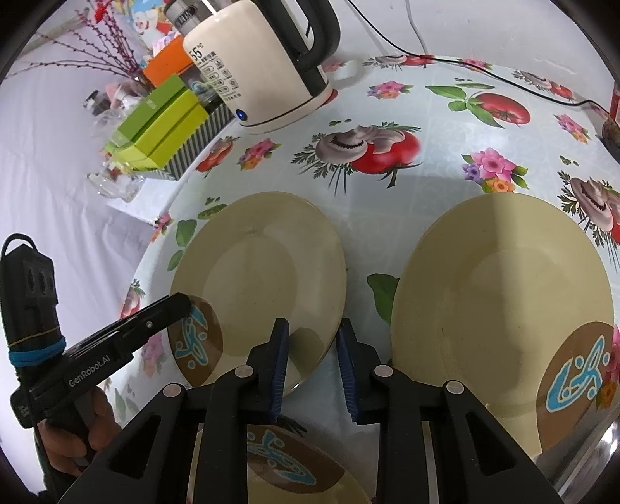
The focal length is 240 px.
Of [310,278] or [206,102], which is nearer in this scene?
[310,278]

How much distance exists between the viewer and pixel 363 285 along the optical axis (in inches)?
5.57

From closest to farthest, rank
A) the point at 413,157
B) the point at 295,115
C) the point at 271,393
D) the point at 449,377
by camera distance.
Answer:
1. the point at 271,393
2. the point at 449,377
3. the point at 413,157
4. the point at 295,115

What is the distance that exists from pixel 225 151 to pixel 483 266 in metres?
0.333

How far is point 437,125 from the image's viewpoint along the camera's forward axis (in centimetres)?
17.1

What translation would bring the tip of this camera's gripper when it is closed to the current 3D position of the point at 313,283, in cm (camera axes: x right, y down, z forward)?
(0.1, -2.5, 0.7)

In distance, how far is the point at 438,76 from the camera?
0.204 m

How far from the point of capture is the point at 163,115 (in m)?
0.295

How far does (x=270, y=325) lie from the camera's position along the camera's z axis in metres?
0.141

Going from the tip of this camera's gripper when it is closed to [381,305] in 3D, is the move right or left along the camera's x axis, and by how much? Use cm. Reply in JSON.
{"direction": "right", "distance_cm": 4.0}

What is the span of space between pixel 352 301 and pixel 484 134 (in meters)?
0.189

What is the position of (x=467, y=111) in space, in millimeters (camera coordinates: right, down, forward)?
(159, -154, 164)

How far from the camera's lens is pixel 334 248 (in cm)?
13.1

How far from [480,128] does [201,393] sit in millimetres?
269

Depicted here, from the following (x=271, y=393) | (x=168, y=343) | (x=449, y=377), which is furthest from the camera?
(x=168, y=343)

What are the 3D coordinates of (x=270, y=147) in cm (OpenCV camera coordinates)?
(-4.5, -13.4, 25.1)

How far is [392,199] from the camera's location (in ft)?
0.518

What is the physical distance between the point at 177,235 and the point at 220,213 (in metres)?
0.121

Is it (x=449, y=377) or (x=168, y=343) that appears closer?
(x=449, y=377)

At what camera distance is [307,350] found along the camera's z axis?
0.121 metres

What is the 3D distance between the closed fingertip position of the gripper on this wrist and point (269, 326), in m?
0.029

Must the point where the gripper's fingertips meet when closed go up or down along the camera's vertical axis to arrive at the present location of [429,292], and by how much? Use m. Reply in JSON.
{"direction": "up", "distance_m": 0.022}

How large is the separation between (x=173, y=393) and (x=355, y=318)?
0.341 ft

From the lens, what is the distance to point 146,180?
44.8cm

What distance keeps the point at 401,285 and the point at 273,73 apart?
0.257 metres

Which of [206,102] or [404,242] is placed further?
[206,102]

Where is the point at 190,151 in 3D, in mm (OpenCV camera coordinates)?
(-203, -191, 336)
